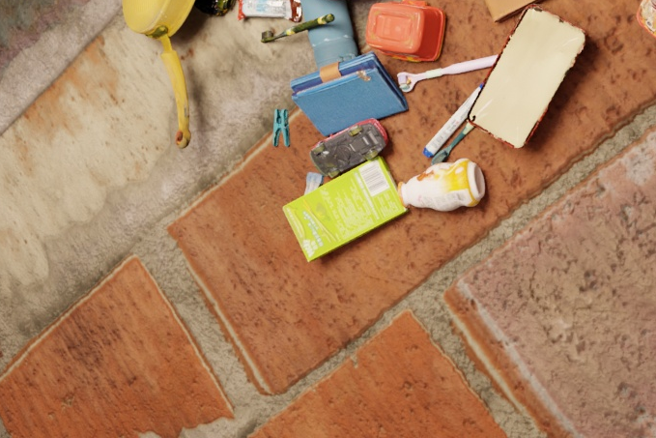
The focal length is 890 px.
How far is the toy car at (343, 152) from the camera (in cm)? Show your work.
Edges: (315, 165), (385, 129)
True span across the view ≈ 10.9 cm
Span in the image = sqrt((385 - 315)^2 + (165 - 129)^2) = 79 px
Depth = focal length * true span / span in the image = 890 * 10.9 / 79 = 122.8 cm
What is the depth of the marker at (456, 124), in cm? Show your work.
Edges: (482, 87), (424, 155)
True span across the view ≈ 11.8 cm
Span in the image = sqrt((482 - 424)^2 + (155 - 87)^2) = 89 px
Depth = focal length * true span / span in the image = 890 * 11.8 / 89 = 118.0 cm
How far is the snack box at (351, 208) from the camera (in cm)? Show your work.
Edges: (294, 235), (395, 182)
True span across the view ≈ 15.5 cm
Span in the image = sqrt((395 - 294)^2 + (235 - 182)^2) = 114 px
Depth = focal length * true span / span in the image = 890 * 15.5 / 114 = 121.0 cm
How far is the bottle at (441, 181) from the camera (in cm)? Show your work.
Edges: (400, 195), (484, 177)
True span across the view ≈ 11.2 cm
Span in the image = sqrt((484 - 400)^2 + (195 - 177)^2) = 86 px
Depth = focal length * true span / span in the image = 890 * 11.2 / 86 = 115.9 cm
